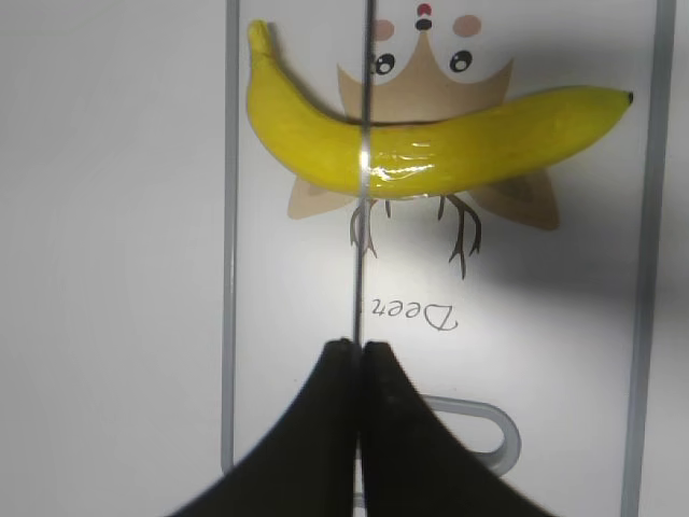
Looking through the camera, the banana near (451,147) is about 24 centimeters away.
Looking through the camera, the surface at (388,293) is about 29 centimeters away.
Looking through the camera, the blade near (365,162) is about 25 centimeters away.
